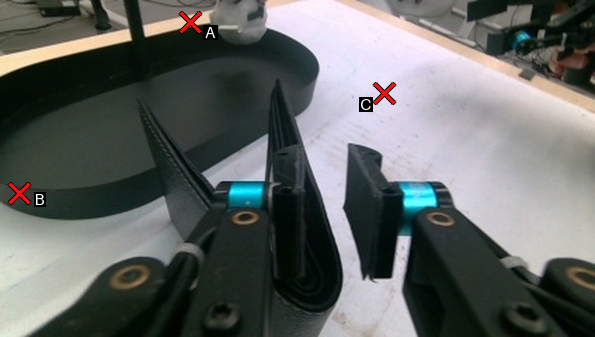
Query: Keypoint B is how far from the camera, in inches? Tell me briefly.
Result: The distance between the lens and keypoint B is 6.7 inches.
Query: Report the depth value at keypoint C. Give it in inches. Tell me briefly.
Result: In this image, the depth of keypoint C is roughly 14.2 inches.
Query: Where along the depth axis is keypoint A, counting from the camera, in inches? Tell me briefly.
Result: Keypoint A lies at roughly 16.7 inches from the camera.
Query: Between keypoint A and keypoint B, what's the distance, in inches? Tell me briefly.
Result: Measured in 3D, the distance from keypoint A to keypoint B is 13.2 inches.
